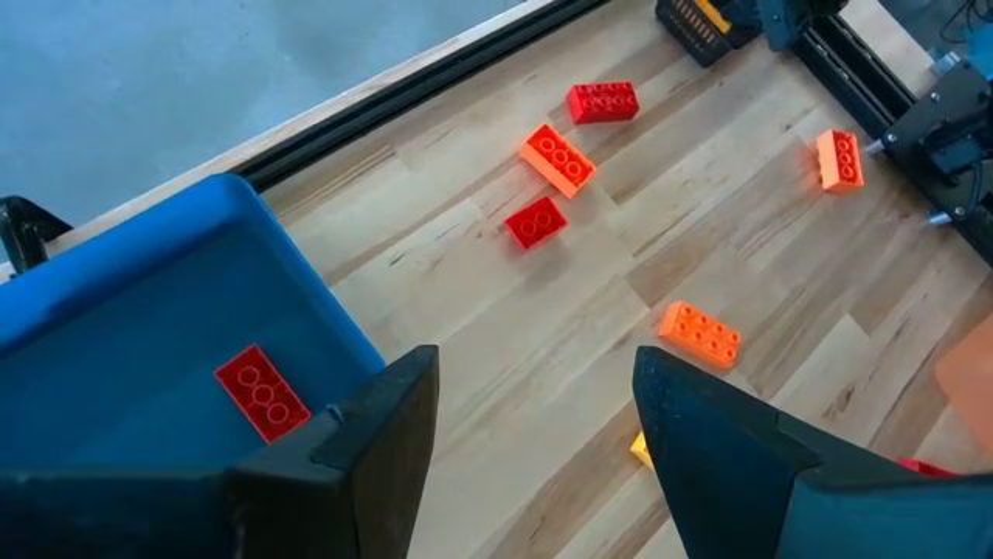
The long orange block at (691,331) stays put; if you carried the small red block at (267,401) there, would you move it right or left across the image?
[A] left
[B] right
Answer: [B]
Is the 2 cm opening of the gripper wide enough for the long orange block at (691,331)?
[A] No
[B] Yes
Answer: [A]
